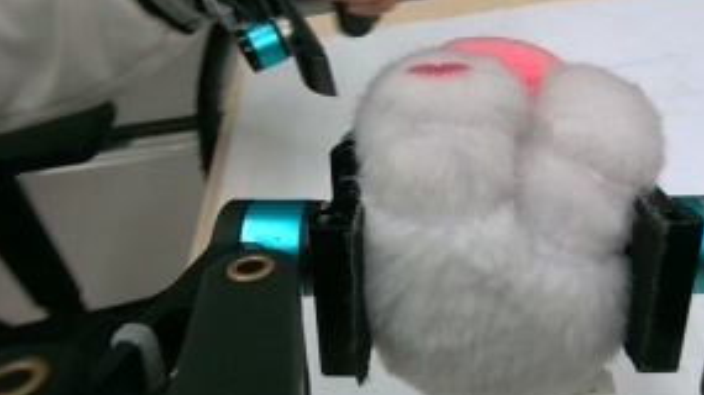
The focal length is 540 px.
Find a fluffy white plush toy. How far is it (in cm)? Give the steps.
Position in the image: (510, 151)
Edges: (366, 222), (631, 222)
Size in the image = 631 - 366 = 265 px
Actual size ≈ 4.2 cm
Distance = focal length × actual size / size in the image = 540 × 4.2 / 265 = 8.6 cm
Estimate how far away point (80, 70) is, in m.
0.325
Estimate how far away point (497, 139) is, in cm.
8.4
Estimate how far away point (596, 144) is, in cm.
8.4
